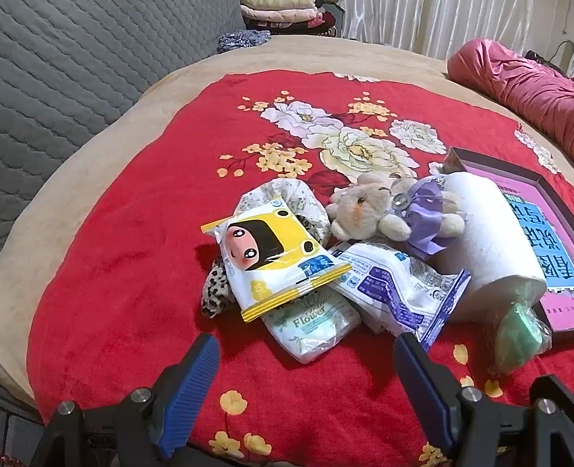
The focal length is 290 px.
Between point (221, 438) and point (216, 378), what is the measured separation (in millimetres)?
42

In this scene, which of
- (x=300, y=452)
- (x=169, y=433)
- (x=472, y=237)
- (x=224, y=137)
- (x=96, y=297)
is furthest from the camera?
(x=224, y=137)

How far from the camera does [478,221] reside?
18.9 centimetres

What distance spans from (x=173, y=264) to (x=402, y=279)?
0.626 feet

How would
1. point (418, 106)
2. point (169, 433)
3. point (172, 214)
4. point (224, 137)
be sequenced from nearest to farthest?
point (169, 433) < point (172, 214) < point (224, 137) < point (418, 106)

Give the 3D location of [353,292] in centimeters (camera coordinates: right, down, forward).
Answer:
(4.4, 3.9, 18.2)

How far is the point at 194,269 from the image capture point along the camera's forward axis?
236mm

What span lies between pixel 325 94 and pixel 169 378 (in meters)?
0.613

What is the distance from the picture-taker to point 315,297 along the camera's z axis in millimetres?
199

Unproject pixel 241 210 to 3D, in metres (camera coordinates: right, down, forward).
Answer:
(-0.043, -0.022, 0.269)

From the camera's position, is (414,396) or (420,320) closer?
(414,396)

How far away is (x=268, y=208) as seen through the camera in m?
0.236

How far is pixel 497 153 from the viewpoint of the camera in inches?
18.07

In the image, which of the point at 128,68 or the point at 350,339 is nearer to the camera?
the point at 350,339

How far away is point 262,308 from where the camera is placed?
167 mm

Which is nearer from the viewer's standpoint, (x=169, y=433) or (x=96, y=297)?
(x=169, y=433)

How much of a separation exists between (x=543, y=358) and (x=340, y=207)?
24.2cm

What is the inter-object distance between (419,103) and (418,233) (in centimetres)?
53.8

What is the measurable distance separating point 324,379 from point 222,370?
0.071m

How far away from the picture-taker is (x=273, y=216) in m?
0.226

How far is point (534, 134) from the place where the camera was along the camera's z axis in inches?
25.12

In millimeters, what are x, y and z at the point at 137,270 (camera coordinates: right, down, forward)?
(-138, 30, 234)

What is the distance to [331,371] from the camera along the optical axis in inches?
6.90
